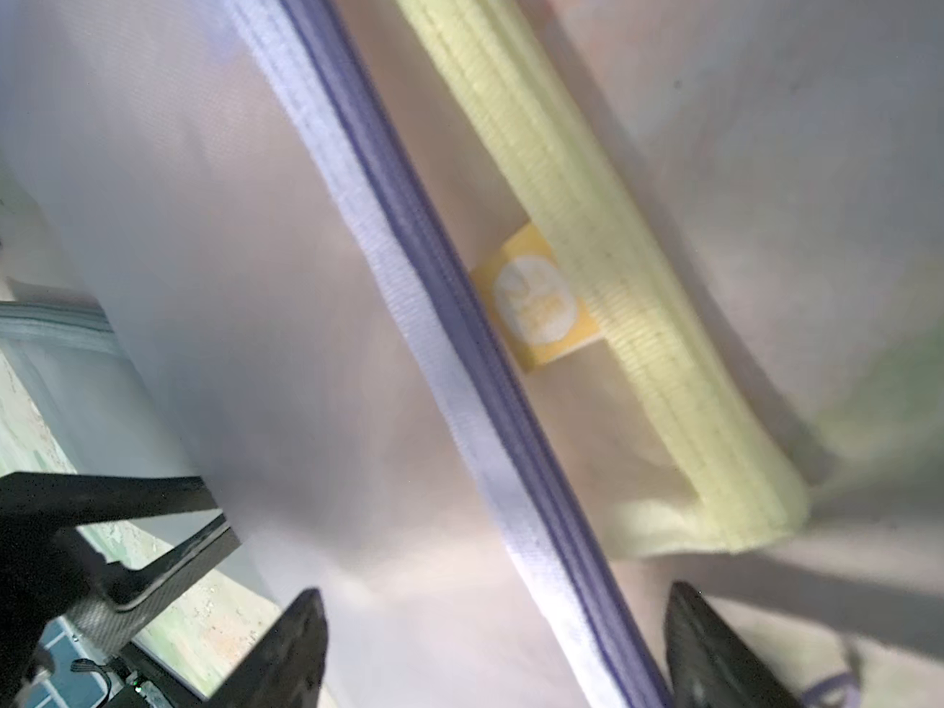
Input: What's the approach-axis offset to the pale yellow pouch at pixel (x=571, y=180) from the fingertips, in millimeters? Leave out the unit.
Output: 10
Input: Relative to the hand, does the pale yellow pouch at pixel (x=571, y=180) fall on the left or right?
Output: right
